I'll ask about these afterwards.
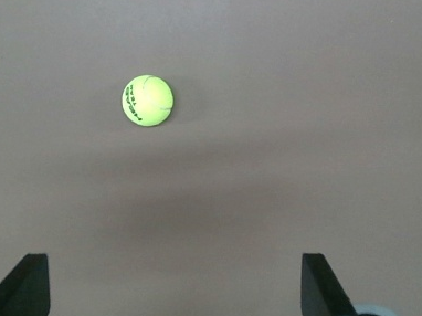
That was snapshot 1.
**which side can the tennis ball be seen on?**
left

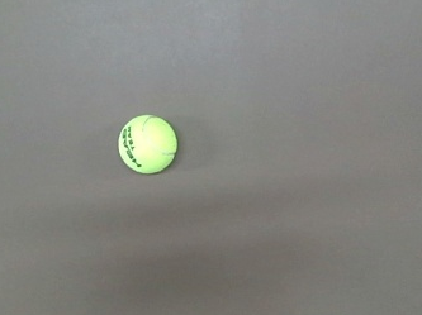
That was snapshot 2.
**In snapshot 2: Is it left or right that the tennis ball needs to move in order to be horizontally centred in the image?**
right

